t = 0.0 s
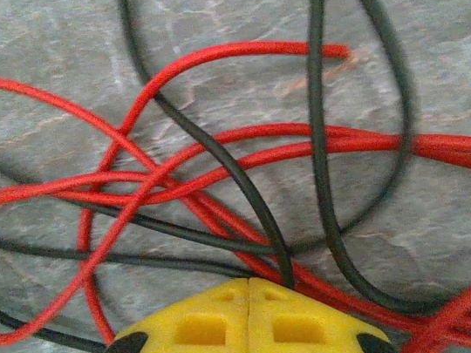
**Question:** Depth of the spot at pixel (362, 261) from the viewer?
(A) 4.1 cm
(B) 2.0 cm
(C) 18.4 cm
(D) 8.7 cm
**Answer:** (D)

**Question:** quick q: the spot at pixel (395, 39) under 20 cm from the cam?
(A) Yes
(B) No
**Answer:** (A)

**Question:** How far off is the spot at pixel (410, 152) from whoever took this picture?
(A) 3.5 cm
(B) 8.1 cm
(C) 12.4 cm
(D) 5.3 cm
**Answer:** (B)

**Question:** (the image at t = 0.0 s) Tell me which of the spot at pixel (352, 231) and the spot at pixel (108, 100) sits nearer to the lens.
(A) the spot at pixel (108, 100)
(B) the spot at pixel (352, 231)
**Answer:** (B)

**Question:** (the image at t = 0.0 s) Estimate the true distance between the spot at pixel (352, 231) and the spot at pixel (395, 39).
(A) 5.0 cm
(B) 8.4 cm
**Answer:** (A)

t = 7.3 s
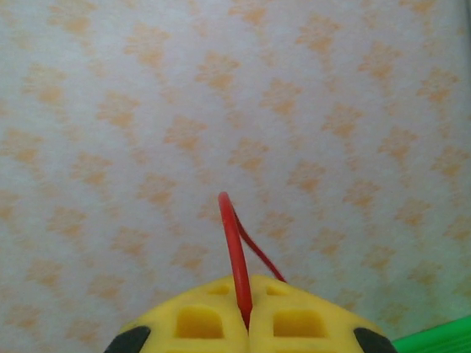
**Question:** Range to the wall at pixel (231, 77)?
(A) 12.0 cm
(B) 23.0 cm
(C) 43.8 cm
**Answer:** (C)

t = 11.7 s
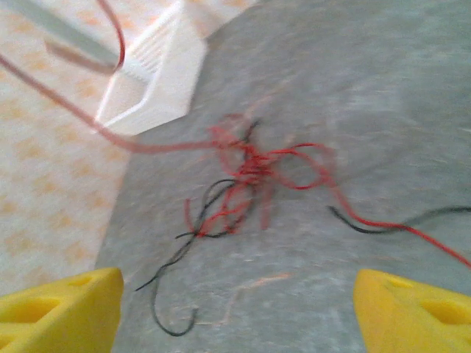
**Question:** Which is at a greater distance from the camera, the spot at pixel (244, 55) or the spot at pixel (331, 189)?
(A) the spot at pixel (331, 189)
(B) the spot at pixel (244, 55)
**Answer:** (B)

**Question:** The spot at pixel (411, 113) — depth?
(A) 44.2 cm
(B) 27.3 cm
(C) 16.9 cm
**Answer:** (B)

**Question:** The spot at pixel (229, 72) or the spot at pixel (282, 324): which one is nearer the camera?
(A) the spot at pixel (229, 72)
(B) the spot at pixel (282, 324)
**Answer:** (B)

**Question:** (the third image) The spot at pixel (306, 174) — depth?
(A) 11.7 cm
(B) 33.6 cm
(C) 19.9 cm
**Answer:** (B)

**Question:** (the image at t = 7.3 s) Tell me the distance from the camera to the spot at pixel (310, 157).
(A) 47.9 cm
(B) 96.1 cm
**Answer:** (A)

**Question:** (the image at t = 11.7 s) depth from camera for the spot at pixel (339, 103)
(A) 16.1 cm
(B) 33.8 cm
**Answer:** (B)

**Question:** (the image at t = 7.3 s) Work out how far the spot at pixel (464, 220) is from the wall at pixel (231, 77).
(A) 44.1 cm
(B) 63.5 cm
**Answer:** (A)

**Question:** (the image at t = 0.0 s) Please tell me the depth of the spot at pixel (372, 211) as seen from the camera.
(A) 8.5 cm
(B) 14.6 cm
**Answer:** (A)

